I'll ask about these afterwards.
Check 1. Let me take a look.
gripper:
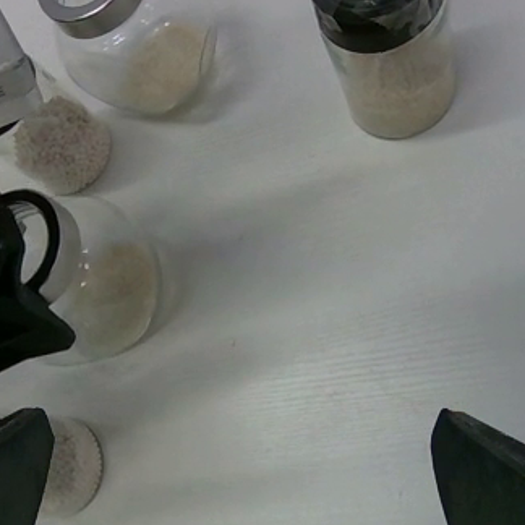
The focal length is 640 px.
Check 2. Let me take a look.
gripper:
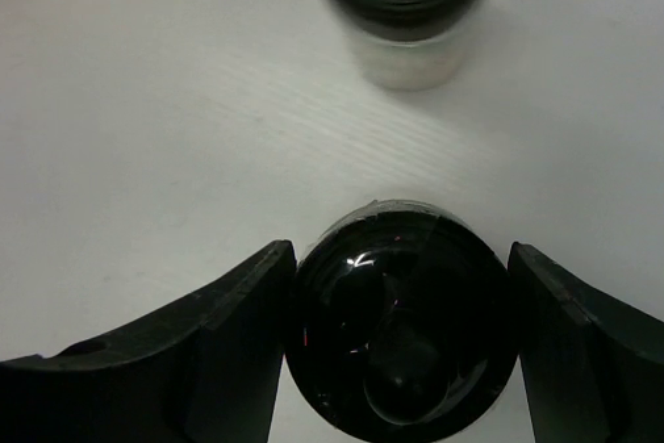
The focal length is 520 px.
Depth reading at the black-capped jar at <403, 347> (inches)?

4.2 inches

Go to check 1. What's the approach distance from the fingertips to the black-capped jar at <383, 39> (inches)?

8.5 inches

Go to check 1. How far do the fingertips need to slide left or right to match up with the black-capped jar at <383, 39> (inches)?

right by 2.6 inches

